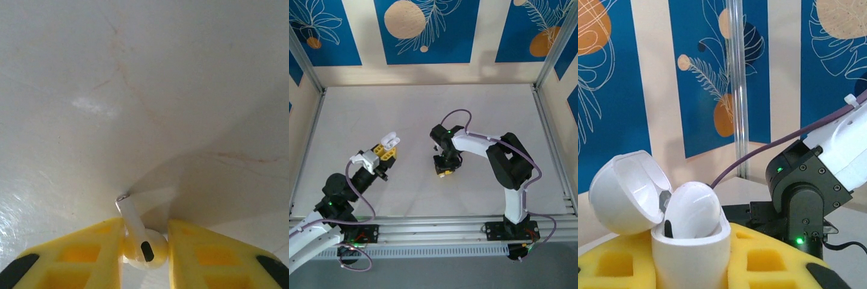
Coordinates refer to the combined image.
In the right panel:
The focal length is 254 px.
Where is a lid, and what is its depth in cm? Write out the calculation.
Pixel: (622, 194)
Opposite edges: (610, 160), (650, 228)
Apparent size = √((650 − 610)² + (228 − 160)²) = 79 px
Actual size ≈ 2.0 cm
Distance = focal length × actual size / apparent size = 254 × 2.0 / 79 = 6.4 cm
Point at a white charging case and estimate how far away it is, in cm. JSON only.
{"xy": [690, 268], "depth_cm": 5.7}
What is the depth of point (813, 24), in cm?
72.0
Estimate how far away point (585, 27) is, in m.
0.60
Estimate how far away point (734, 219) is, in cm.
28.0
